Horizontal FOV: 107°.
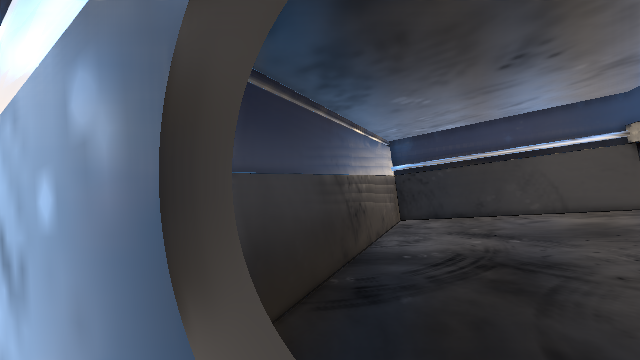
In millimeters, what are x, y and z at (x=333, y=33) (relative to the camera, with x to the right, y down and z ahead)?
(9, -102, 167)

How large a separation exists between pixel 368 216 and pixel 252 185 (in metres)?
0.256

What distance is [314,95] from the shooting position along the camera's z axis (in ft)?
0.880

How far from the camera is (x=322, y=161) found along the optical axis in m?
0.286

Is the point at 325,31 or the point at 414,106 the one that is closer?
the point at 325,31

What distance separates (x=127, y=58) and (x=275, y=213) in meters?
0.182

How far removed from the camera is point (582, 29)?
0.199m

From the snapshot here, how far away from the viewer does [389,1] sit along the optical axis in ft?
0.471

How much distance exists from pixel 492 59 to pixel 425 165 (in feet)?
1.132

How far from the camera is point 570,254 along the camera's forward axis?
0.242 m

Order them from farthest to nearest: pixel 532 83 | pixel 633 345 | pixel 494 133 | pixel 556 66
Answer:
pixel 494 133 → pixel 532 83 → pixel 556 66 → pixel 633 345

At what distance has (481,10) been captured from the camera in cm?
16.1

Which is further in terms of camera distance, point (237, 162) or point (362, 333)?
point (237, 162)

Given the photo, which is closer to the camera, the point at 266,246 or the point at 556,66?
the point at 266,246

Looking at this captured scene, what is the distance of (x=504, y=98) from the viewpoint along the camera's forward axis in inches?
14.30

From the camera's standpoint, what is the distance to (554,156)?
45.2 cm

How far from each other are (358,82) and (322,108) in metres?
0.068

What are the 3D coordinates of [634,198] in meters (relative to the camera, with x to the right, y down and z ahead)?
(0.532, 0.031, 0.403)

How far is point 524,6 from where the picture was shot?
0.162 metres

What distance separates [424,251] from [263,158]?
0.243 m

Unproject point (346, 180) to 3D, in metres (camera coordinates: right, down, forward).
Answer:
(0.037, 0.001, 0.331)

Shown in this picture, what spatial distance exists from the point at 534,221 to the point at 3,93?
1.886ft

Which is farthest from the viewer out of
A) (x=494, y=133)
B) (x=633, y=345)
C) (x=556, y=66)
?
(x=494, y=133)
